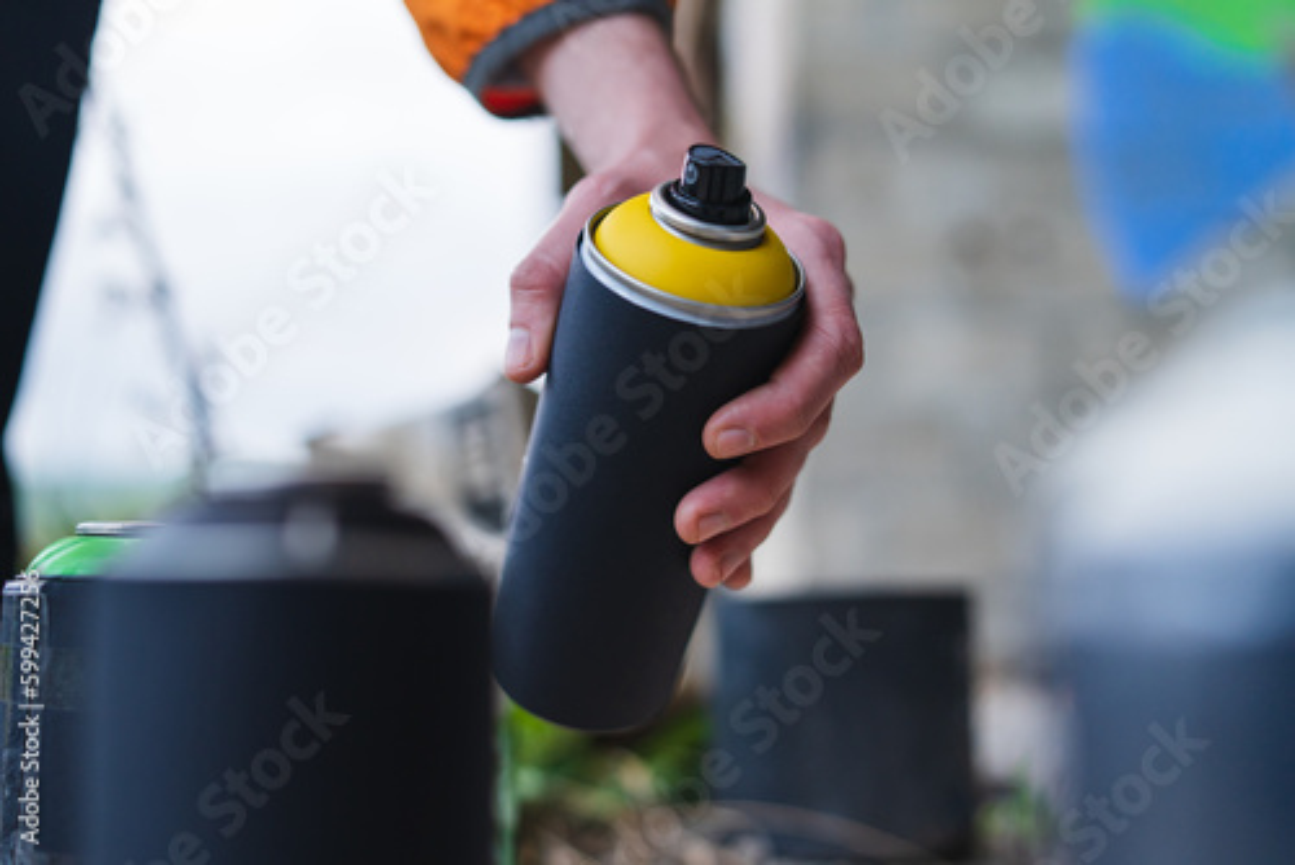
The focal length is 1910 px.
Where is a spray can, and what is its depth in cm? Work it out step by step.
Position in the image: (633, 441)
Endpoints: (555, 721), (716, 151)
Span in the image = √((716 − 555)² + (721 − 151)²) = 592 px
Real span ≈ 18.3 cm
Distance from the camera = focal length × real span / span in the image = 1910 × 18.3 / 592 = 59.0 cm
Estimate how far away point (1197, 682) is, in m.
0.654
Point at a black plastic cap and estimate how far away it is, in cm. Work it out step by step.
Position in the image: (713, 187)
Endpoints: (685, 161), (747, 221)
Span in the image = √((747 − 685)² + (221 − 161)²) = 86 px
Real span ≈ 2.6 cm
Distance from the camera = focal length × real span / span in the image = 1910 × 2.6 / 86 = 57.7 cm
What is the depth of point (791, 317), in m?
0.586
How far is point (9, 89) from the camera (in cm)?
76.5
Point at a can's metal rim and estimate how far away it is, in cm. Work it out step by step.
Position in the image: (685, 304)
Endpoints: (581, 260), (788, 317)
Span in the image = √((788 − 581)² + (317 − 260)²) = 215 px
Real span ≈ 6.4 cm
Distance from the camera = focal length × real span / span in the image = 1910 × 6.4 / 215 = 56.9 cm
